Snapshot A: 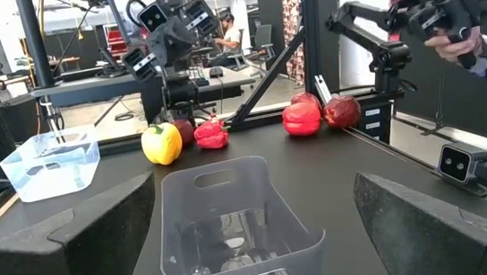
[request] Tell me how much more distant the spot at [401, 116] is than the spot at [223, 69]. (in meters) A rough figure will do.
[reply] 1.9 m.
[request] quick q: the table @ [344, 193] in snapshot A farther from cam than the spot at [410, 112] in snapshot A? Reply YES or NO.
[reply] NO.
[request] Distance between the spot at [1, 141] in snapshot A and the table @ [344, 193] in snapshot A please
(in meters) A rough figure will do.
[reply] 1.6 m.
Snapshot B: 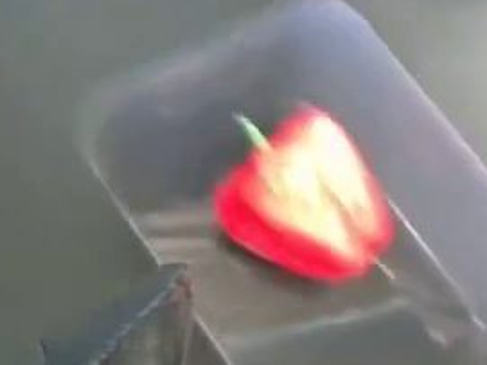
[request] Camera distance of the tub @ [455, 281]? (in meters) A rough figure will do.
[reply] 0.3 m.
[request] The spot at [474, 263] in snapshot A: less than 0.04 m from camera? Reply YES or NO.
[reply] NO.
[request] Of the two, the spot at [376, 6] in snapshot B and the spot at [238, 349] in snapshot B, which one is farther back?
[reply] The spot at [376, 6] in snapshot B.
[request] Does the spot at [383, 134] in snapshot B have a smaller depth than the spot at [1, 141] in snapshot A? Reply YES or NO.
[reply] YES.
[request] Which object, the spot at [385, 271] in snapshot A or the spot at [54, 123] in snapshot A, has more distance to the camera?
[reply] The spot at [54, 123] in snapshot A.
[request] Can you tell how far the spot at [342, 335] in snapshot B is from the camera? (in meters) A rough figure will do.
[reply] 0.3 m.
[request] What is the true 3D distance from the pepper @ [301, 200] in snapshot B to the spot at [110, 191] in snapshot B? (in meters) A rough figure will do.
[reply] 0.1 m.
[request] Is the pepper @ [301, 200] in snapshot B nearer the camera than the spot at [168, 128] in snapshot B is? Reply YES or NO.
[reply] YES.
